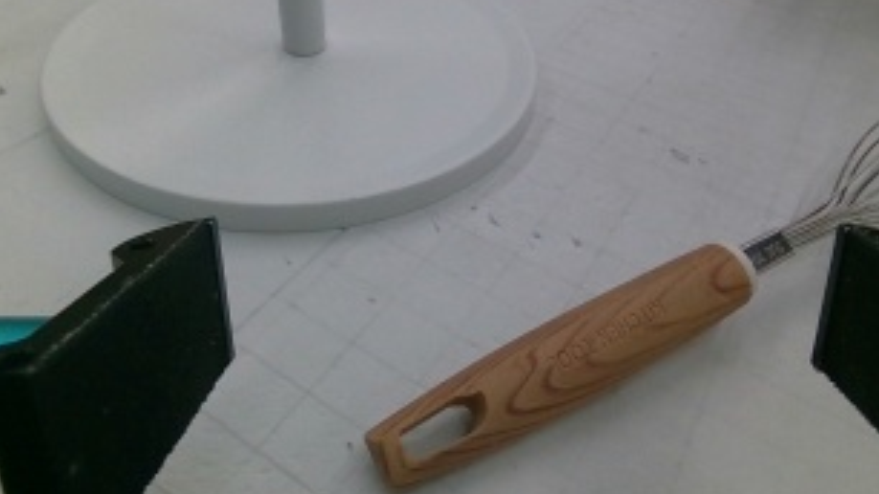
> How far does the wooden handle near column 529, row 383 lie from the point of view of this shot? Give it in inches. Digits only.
6.4
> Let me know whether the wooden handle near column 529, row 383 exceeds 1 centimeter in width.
yes
